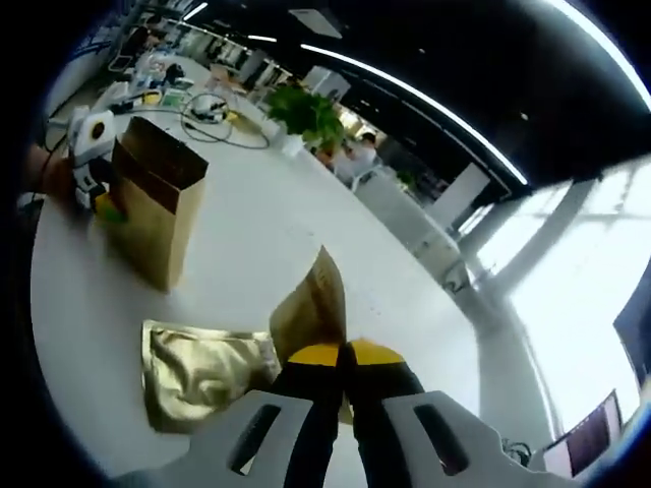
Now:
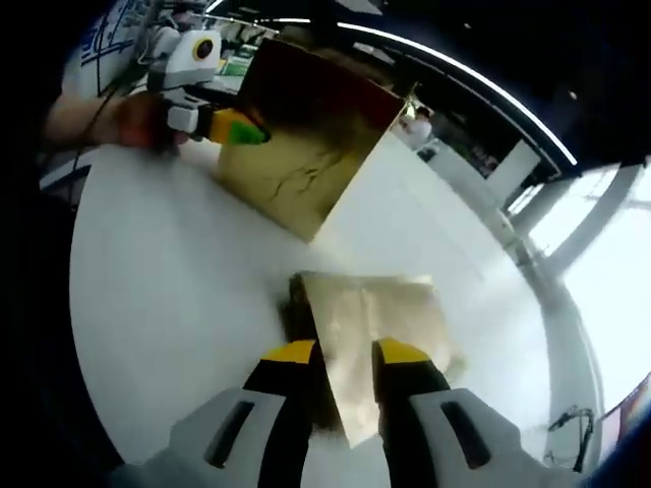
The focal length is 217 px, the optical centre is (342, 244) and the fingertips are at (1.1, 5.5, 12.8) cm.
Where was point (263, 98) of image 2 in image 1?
[122, 186]
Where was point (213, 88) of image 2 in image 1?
[108, 161]
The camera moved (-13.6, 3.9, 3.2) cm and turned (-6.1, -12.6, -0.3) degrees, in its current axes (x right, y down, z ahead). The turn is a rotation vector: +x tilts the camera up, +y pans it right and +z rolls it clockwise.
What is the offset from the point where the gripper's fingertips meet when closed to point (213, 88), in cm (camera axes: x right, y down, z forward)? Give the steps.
Match in image 1: (108, 161)
Lens distortion: too large to triangulate
Estimated depth ~ 15.4 cm
Right of the camera ~ -13.8 cm
Down from the camera ~ -16.6 cm
From the fingertips = (right, down, depth) - fingertips = (-13.8, -16.6, 15.4) - (1.1, 5.5, 12.8) = (-14.9, -22.1, 2.6) cm
Between the fingers? no
